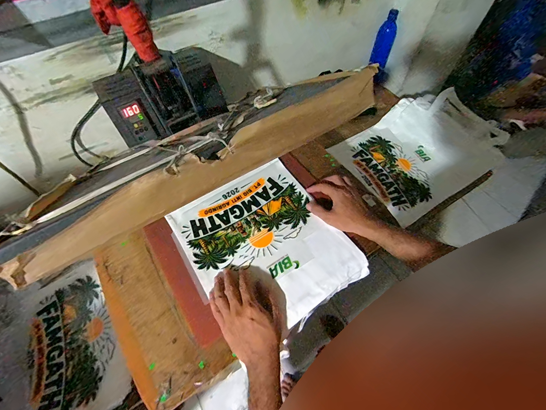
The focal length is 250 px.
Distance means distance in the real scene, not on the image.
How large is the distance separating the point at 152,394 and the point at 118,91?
58.1cm

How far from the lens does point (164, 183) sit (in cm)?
24.2

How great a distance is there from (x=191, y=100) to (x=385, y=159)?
0.604 m

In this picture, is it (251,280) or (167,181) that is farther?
(251,280)

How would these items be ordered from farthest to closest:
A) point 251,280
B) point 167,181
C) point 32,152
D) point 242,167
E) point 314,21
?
point 314,21 > point 32,152 > point 251,280 > point 242,167 > point 167,181

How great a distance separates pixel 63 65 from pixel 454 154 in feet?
3.522

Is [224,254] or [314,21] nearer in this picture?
[224,254]

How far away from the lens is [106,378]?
0.539 metres

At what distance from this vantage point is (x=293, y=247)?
507 mm

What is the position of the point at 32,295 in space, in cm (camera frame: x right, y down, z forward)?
(-61.6, 23.2, 63.6)

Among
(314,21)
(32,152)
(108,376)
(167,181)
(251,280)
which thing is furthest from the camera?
(314,21)

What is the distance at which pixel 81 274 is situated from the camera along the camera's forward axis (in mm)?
650

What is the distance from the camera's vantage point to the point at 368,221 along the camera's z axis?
1.536ft

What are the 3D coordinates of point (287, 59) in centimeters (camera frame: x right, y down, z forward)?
(4.6, -47.7, 81.6)

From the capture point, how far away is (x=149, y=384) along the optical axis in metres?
0.414

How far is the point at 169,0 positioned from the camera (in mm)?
552

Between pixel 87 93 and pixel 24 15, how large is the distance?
0.165 meters

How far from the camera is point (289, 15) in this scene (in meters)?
0.720

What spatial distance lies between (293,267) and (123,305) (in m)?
0.331

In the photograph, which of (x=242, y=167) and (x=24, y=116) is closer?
(x=242, y=167)

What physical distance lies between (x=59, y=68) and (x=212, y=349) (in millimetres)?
668

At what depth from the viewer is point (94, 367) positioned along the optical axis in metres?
0.546

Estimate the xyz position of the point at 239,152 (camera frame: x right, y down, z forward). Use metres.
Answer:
(-0.034, -0.054, 0.254)
